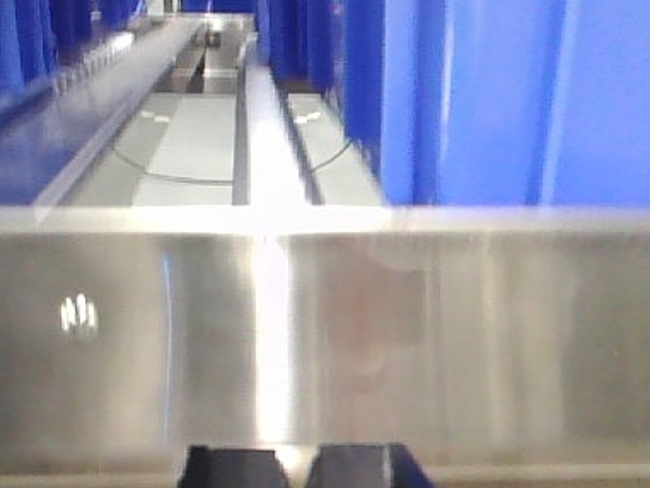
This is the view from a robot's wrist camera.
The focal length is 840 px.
<question>Tell me the distance from the viewpoint to the surface at (156, 447).
a. 9 inches b. 5 inches c. 3 inches d. 15 inches</question>
<answer>a</answer>
<question>Tell me if the surface at (463, 4) is nearer to the camera than 17 inches.
a. Yes b. No</question>
<answer>a</answer>
<question>The surface at (522, 110) is how far from the camera?
a. 5 inches b. 9 inches</question>
<answer>b</answer>
<question>How far is the surface at (580, 87) from me, looking through this camera?
a. 5 inches b. 9 inches</question>
<answer>b</answer>
<question>Is the surface at (550, 84) more distant from the camera than 17 inches?
a. No b. Yes</question>
<answer>a</answer>
<question>depth from camera for the surface at (383, 220)
a. 9 inches b. 18 inches</question>
<answer>a</answer>
<question>In this picture, how far from the camera is the surface at (239, 388)?
a. 39 inches b. 9 inches c. 81 inches d. 19 inches</question>
<answer>b</answer>
